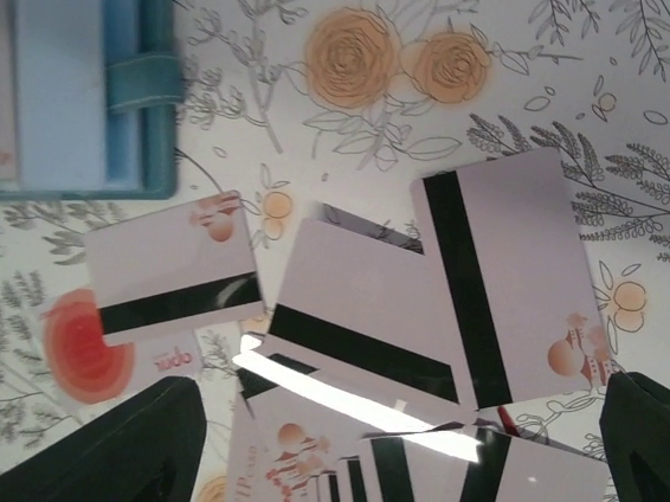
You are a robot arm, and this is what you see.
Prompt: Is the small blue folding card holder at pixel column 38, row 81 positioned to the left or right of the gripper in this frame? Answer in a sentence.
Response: For the small blue folding card holder at pixel column 38, row 81, it's left.

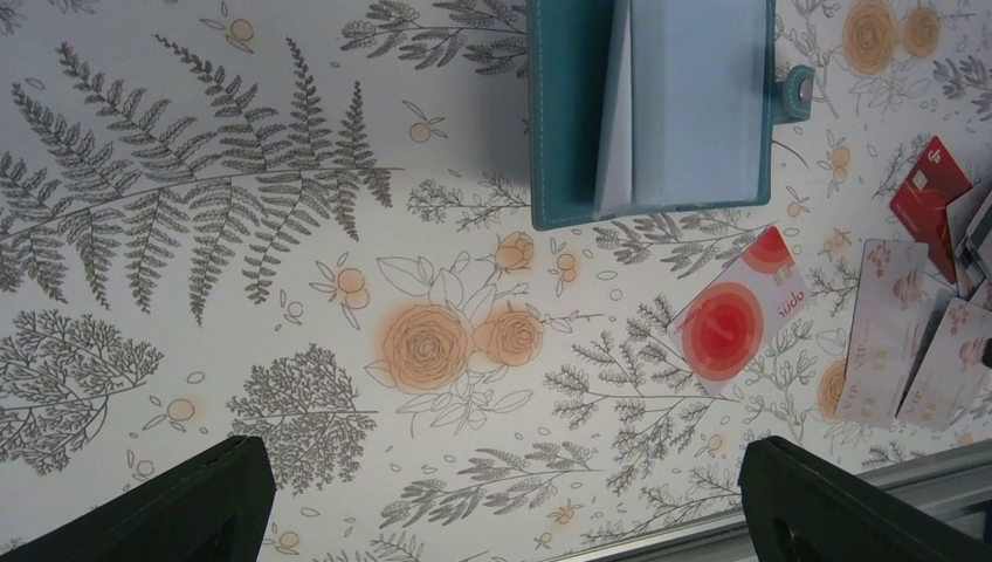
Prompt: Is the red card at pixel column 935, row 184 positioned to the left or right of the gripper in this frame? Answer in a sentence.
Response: For the red card at pixel column 935, row 184, it's right.

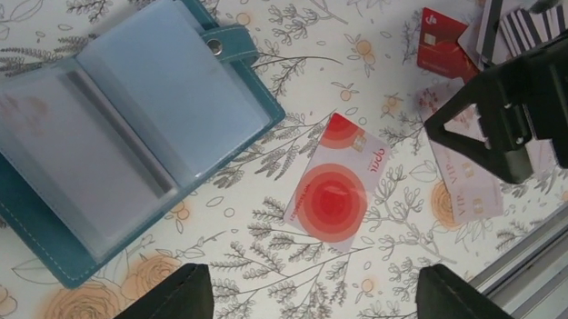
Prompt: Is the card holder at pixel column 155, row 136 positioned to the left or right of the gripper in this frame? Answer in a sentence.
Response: For the card holder at pixel column 155, row 136, it's left.

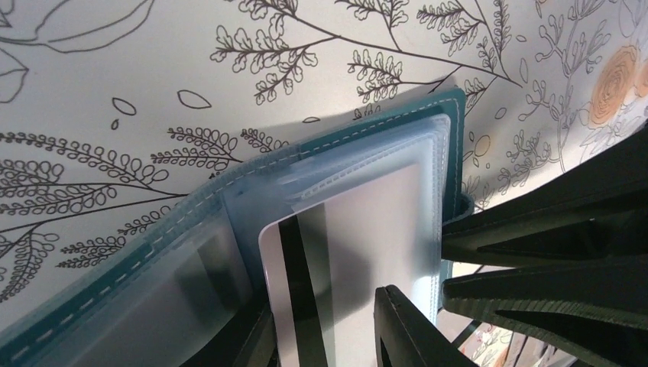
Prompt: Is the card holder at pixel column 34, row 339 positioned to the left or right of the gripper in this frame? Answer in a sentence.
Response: For the card holder at pixel column 34, row 339, it's left.

